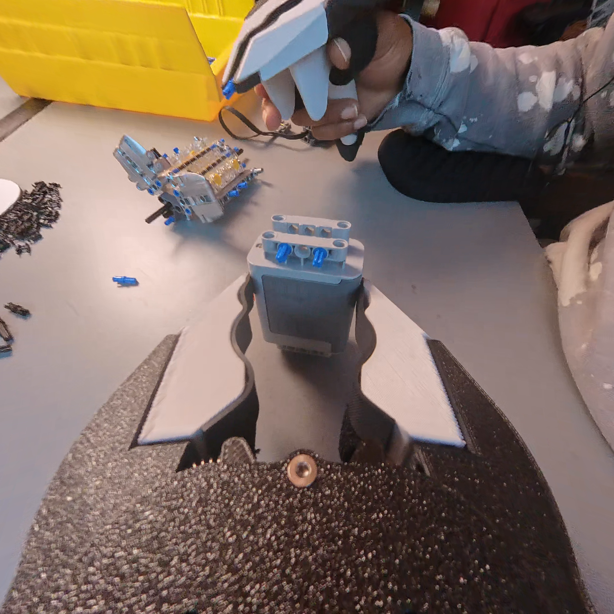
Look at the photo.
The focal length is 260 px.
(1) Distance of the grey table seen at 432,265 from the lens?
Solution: 23 cm
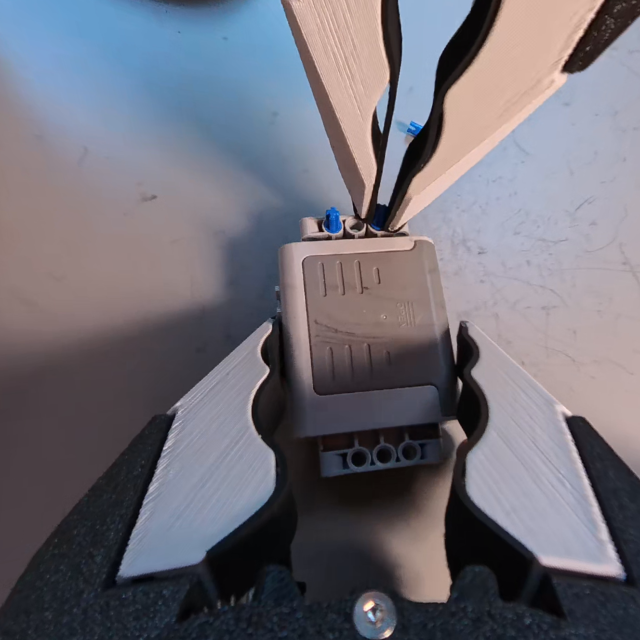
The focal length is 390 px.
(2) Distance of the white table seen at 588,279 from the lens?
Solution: 16 cm
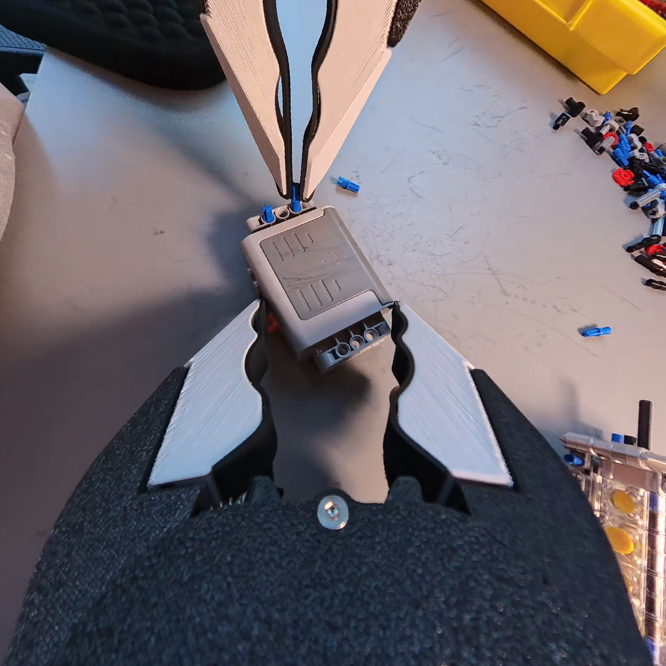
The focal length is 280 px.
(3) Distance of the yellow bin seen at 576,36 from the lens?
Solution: 23 cm
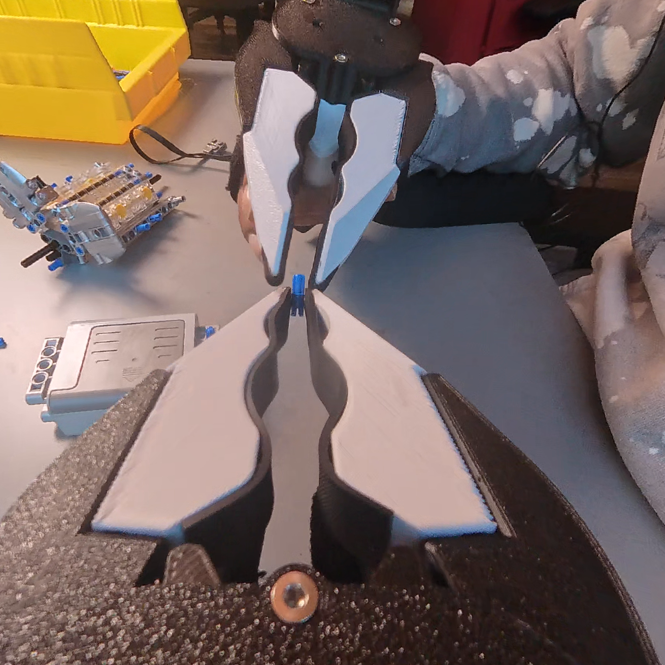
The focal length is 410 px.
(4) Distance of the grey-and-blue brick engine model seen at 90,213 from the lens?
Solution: 23 cm
